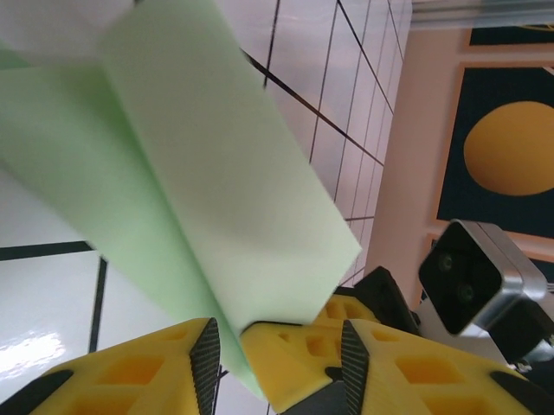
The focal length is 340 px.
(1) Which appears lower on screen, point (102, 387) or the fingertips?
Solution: point (102, 387)
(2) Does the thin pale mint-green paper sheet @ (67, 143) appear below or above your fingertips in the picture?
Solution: above
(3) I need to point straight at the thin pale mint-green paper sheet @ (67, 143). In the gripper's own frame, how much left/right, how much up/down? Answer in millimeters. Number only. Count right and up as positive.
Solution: -69, 43
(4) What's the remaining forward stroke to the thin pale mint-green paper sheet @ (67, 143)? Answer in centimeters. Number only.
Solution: 3.9
